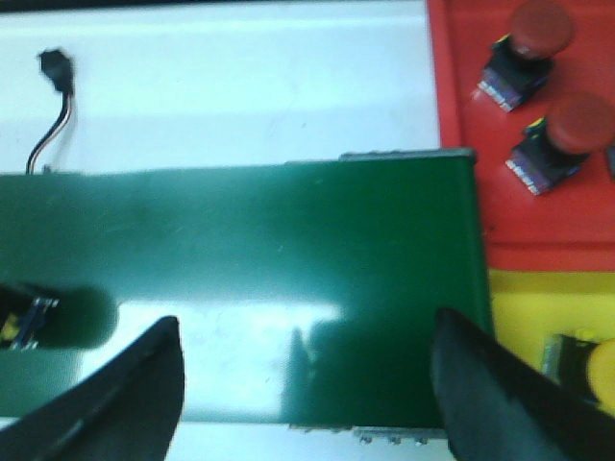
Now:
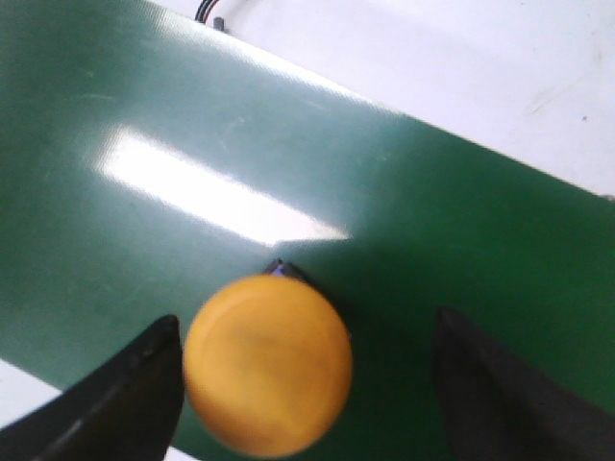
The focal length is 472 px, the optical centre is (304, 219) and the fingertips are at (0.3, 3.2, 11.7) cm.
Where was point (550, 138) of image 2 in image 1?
[287, 145]
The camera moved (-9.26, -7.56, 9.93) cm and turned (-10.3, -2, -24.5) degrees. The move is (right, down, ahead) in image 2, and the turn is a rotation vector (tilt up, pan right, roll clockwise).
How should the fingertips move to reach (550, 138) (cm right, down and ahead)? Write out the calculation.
Same point in image 1: (287, 145)
Lens distortion: small
Without the rotation = (287, 145) rotated by (10.3, 2, 24.5) degrees = (355, 60)
Parallax in x = 355 − 550 = -195 px
Pixels from centre = 355 − 304 = 51 px
Depth = (focal length × move right − pixels from centre × move ahead) / parallax = (472 × (-9.26) − 51 × 9.93) / (-195) = (-4370.72 − 506.43) / (-195) = -4877.15 / (-195) = 25.0 cm
Right of the camera ≈ 12.9 cm
Down from the camera ≈ -4.2 cm
Offset = (right, down, depth) − fingertips = (12.9, -4.2, 25.0) − (0.3, 3.2, 11.7) = (12.6, -7.4, 13.3) cm
Between the fingers? no
